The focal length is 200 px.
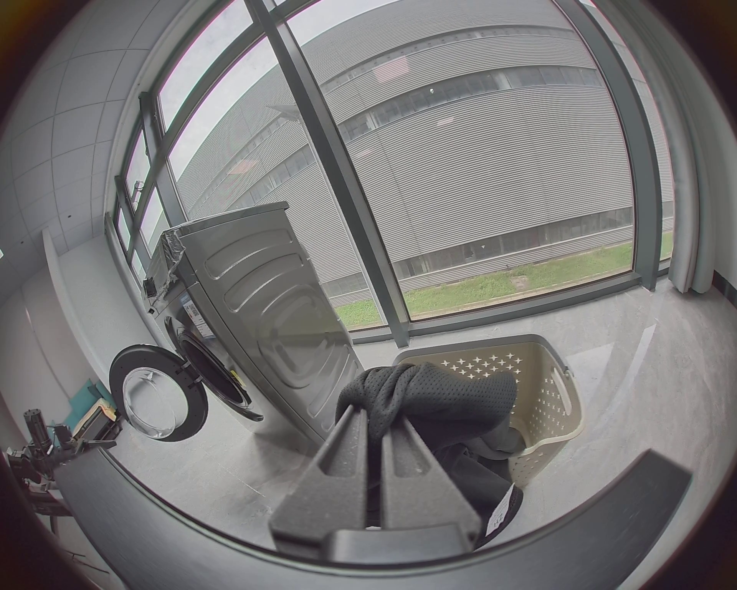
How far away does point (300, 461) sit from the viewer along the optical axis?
24.81 inches

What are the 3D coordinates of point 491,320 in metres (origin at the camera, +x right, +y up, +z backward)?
(0.637, -0.137, -0.935)

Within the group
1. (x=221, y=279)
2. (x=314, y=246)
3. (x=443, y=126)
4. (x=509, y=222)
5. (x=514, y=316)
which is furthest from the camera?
(x=314, y=246)

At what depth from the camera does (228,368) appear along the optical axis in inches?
16.09

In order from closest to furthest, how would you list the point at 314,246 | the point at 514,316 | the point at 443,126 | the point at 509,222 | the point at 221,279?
the point at 221,279 < the point at 443,126 < the point at 509,222 < the point at 514,316 < the point at 314,246

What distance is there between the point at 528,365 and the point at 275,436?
891 millimetres

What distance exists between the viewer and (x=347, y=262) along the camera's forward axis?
1.09 meters

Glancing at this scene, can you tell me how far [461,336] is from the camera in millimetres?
964

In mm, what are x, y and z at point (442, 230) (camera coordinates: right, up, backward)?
(346, 304, -885)

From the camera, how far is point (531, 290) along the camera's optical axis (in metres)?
0.89

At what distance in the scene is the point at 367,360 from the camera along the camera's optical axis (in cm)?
110.1

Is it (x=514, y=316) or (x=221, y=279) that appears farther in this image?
(x=514, y=316)

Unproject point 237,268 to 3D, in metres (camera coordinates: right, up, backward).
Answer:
(-0.316, 0.063, -0.424)

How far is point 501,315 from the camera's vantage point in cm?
90.7

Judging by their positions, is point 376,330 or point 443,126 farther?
point 376,330

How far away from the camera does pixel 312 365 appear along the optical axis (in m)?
0.58

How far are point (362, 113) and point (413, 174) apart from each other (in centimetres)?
37.7

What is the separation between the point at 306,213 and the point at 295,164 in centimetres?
26.3

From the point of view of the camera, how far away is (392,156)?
77.9cm

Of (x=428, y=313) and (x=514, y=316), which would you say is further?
(x=428, y=313)

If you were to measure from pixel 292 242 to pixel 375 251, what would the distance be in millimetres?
401

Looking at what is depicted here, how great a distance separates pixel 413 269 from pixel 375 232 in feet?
0.91

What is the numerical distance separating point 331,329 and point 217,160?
4.418 feet
